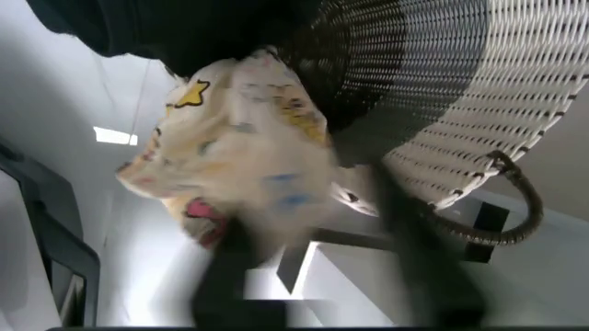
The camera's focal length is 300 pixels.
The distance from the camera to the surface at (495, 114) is 41 centimetres.
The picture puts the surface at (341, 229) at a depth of 84 centimetres.
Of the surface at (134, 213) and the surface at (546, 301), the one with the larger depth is the surface at (546, 301).
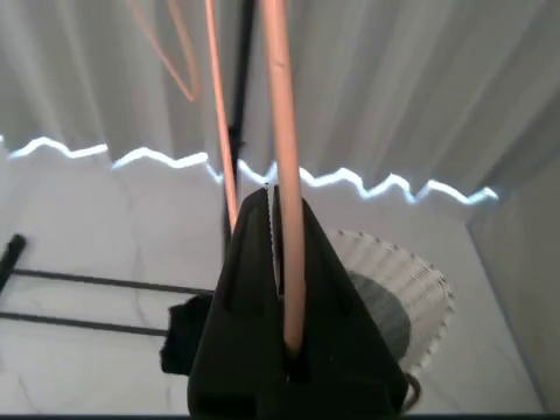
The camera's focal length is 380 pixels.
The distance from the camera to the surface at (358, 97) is 126 centimetres.
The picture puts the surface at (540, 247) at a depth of 125 centimetres.
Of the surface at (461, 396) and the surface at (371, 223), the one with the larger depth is the surface at (371, 223).
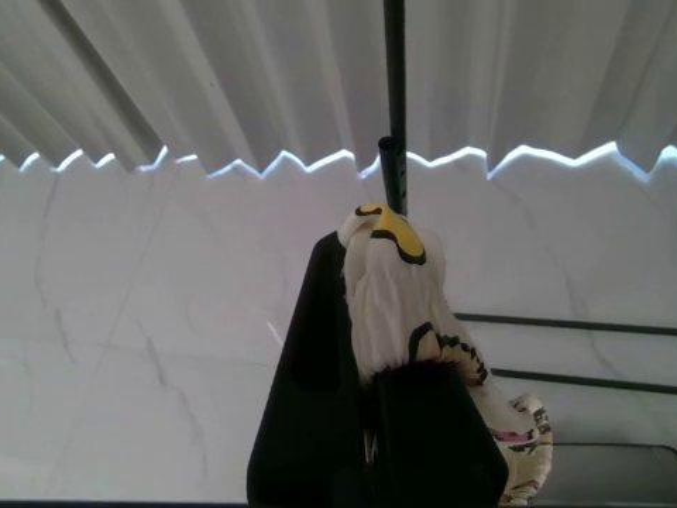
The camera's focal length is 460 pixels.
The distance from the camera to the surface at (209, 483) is 111 centimetres.
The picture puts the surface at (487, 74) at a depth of 120 centimetres.
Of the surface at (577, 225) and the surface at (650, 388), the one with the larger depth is the surface at (577, 225).
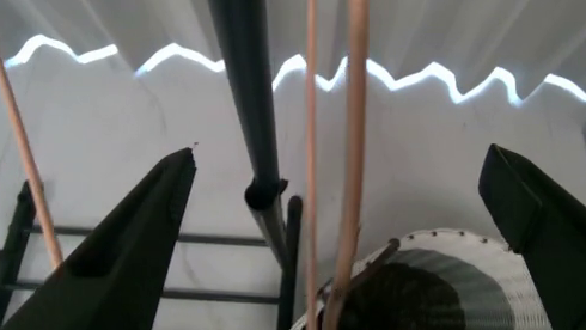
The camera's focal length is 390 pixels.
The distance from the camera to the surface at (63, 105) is 117 centimetres.
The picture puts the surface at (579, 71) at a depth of 109 centimetres.
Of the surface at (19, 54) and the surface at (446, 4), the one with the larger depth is the surface at (19, 54).
